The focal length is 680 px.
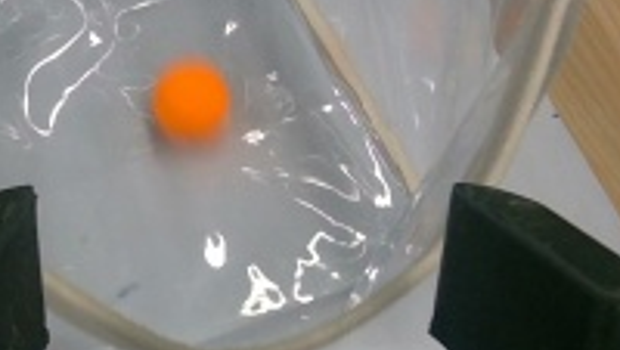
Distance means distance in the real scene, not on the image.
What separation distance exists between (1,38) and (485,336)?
14.26 inches

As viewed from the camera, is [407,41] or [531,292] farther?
[407,41]

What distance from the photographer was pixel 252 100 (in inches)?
14.73

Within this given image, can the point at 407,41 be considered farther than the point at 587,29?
No

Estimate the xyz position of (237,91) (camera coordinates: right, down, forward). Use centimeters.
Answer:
(-4.1, -4.5, 37.6)

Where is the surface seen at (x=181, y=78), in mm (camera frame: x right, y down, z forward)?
(-69, -50, 356)

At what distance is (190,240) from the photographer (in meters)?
0.334

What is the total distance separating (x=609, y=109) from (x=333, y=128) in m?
0.160

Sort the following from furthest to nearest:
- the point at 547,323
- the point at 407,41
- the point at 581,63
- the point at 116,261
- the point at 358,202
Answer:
the point at 581,63
the point at 407,41
the point at 358,202
the point at 116,261
the point at 547,323

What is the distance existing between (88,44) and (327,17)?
0.450 ft

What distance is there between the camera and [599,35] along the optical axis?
0.442 meters

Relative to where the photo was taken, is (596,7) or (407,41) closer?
(407,41)

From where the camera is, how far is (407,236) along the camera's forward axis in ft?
1.140

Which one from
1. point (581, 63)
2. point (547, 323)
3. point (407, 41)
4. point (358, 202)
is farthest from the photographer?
point (581, 63)

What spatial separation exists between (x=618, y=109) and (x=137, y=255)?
0.920 feet

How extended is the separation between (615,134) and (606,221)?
67mm

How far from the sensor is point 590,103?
41.7 centimetres

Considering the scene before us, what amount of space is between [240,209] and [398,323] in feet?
0.315

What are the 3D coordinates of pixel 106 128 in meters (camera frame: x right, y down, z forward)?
(-0.111, -0.025, 0.358)

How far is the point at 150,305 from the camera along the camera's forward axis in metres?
0.317

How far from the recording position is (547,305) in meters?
0.085

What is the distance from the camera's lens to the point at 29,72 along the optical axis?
1.215 feet

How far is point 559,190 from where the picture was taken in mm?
369
